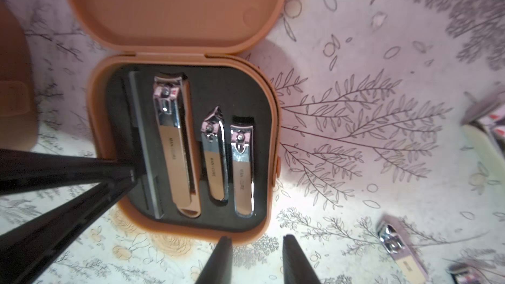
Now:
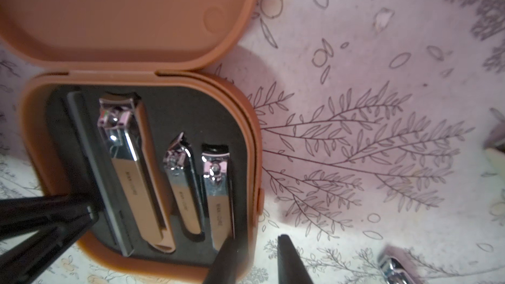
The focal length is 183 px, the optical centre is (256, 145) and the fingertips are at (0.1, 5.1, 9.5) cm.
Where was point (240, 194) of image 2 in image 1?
[262, 161]
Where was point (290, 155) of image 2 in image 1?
[302, 131]
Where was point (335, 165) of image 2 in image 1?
[340, 140]
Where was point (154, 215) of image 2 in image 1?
[187, 178]
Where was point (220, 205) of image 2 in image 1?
[243, 170]
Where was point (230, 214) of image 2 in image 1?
[251, 180]
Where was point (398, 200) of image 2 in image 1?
[393, 172]
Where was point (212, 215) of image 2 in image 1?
[235, 180]
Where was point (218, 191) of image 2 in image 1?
[242, 157]
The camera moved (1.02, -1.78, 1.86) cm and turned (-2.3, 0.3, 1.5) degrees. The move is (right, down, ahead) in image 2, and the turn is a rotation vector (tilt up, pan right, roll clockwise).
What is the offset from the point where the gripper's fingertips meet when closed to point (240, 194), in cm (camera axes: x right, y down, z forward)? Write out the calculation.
Match in image 1: (262, 161)
Lens distortion: small
With the camera's turn undone = (262, 161) rotated by (2.3, -0.3, -1.5) degrees = (261, 153)
Disparity in y = 153 − 194 = -41 px
Pixels from centre = 153 − 145 = 8 px
Depth = (focal length × move down − pixels from centre × move ahead) / disparity = (183 × (-1.78) − 8 × 1.86) / (-41) = (-325.74 − 14.88) / (-41) = -340.62 / (-41) = 8.3 cm
Right of the camera = (x − centre x) × depth / focal length = (240 − 256) × 8.3 / 183 = -0.7 cm
Down from the camera = (y − centre y) × depth / focal length = (194 − 145) × 8.3 / 183 = 2.2 cm
Offset = (right, down, depth) − fingertips = (-0.7, 2.2, 8.3) − (0.1, 5.1, 9.5) = (-0.8, -2.9, -1.2) cm
Between the fingers? no
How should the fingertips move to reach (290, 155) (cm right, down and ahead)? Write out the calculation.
Match in image 1: (302, 131)
Lens distortion: small
With the camera's turn undone = (302, 131) rotated by (2.3, -0.3, -1.5) degrees = (301, 122)
Disparity in y = 122 − 155 = -33 px
Pixels from centre = 122 − 145 = -23 px
Depth = (focal length × move down − pixels from centre × move ahead) / disparity = (183 × (-1.78) − (-23) × 1.86) / (-33) = (-325.74 − (-42.78)) / (-33) = -282.96 / (-33) = 8.6 cm
Right of the camera = (x − centre x) × depth / focal length = (290 − 256) × 8.6 / 183 = 1.6 cm
Down from the camera = (y − centre y) × depth / focal length = (155 − 145) × 8.6 / 183 = 0.5 cm
Offset = (right, down, depth) − fingertips = (1.6, 0.5, 8.6) − (0.1, 5.1, 9.5) = (1.5, -4.6, -0.9) cm
Between the fingers? no
